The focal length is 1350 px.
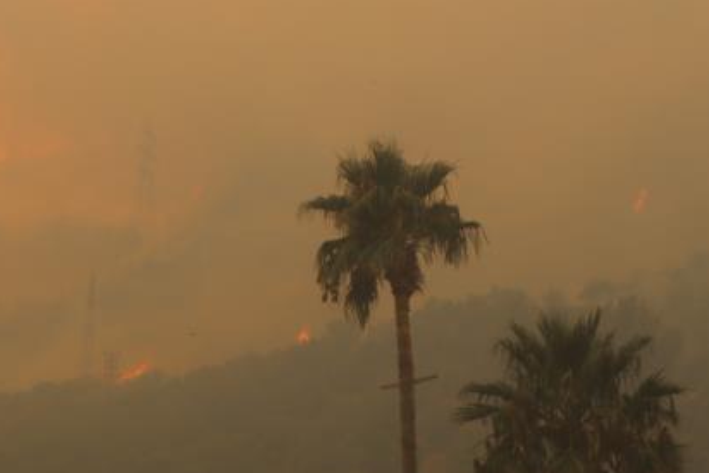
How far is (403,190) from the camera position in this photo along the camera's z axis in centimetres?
3905

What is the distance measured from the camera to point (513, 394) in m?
36.4

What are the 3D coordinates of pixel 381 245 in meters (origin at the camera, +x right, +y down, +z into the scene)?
(0.74, 0.22, 38.71)

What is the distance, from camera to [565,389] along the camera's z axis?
36205 mm

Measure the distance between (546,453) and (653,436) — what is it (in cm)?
276

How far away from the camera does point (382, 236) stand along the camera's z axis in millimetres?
39102

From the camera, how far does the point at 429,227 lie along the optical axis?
38.9 m

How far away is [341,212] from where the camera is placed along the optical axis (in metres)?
39.8

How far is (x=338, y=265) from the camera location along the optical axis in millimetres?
39245

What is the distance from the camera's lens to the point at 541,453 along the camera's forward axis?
36.1 m

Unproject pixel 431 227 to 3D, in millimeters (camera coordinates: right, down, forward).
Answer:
(2179, -271, 38949)

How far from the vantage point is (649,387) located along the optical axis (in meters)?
35.9

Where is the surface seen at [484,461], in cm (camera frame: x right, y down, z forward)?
(348, 604, 3727)
